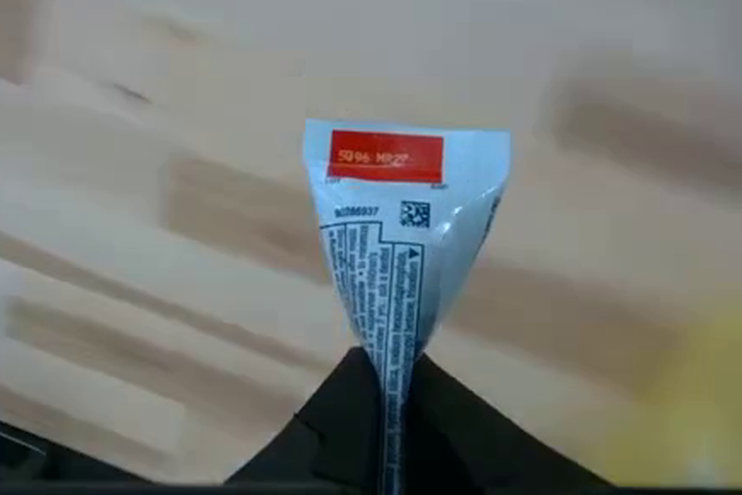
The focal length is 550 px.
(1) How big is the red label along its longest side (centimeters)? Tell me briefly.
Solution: The estimate for the length of the red label is 1.8 cm.
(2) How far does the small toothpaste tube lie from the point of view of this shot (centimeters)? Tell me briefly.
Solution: The distance between the lens and the small toothpaste tube is 9.0 cm.
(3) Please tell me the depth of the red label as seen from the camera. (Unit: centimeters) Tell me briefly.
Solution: The estimated depth of the red label from the camera is 9.1 cm.
